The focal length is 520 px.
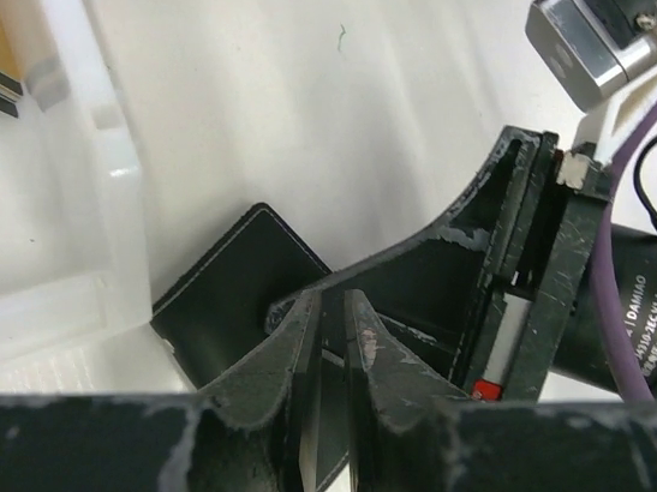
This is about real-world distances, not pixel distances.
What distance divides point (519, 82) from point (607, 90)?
0.21m

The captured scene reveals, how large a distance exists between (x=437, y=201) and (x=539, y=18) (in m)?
0.14

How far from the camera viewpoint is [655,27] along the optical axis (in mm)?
152

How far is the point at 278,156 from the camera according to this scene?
250 millimetres

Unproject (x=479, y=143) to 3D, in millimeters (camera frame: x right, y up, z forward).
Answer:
(95, 64, 322)

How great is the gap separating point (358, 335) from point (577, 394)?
278 millimetres

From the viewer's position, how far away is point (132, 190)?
0.467ft

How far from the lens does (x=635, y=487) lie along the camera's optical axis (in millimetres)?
29

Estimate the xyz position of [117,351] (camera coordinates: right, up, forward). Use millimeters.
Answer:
(-81, -40, 201)

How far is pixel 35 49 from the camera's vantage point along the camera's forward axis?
188 mm

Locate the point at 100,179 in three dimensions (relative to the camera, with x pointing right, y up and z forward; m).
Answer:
(-0.060, 0.018, 0.138)

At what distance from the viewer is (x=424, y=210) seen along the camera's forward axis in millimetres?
290

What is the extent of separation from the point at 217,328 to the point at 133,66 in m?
0.12

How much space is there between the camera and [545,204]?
0.16 meters

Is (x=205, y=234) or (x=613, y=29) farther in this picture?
(x=205, y=234)

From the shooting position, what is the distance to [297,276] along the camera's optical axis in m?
0.23

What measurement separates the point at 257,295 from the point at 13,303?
0.303 ft

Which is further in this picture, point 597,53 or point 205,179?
point 205,179

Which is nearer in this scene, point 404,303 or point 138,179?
point 138,179

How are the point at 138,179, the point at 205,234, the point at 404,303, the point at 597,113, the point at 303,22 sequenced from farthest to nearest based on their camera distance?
1. the point at 303,22
2. the point at 205,234
3. the point at 404,303
4. the point at 597,113
5. the point at 138,179

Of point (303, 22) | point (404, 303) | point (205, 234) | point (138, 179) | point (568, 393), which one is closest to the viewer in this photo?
point (138, 179)

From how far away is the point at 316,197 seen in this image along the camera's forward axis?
25.7 cm

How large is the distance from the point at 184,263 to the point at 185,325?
29 millimetres
